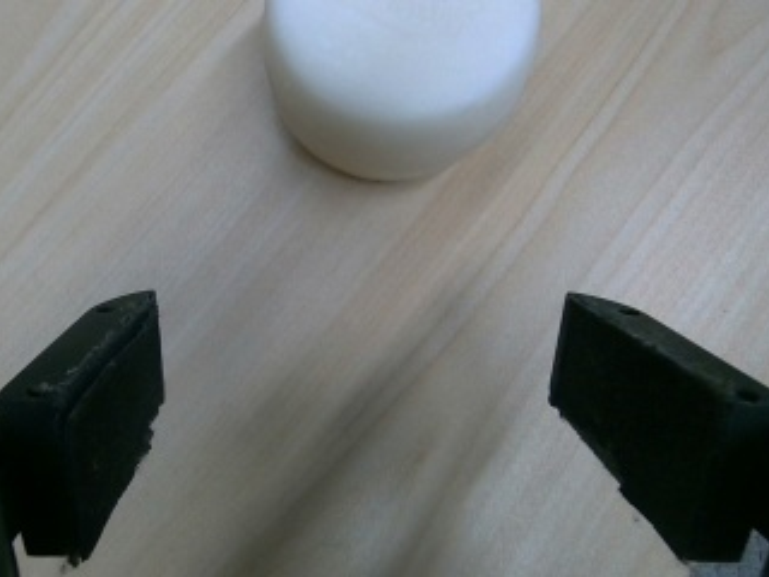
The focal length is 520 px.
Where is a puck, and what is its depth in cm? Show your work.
Pixel: (400, 80)
Edges: (272, 90), (522, 90)
Size in pixels = 522 - 272 = 250 px
Actual size ~ 5.7 cm
Distance from the camera = focal length * actual size / size in pixels = 520 * 5.7 / 250 = 11.9 cm
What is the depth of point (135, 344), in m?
0.081
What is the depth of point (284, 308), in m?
0.140
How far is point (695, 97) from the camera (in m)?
0.145
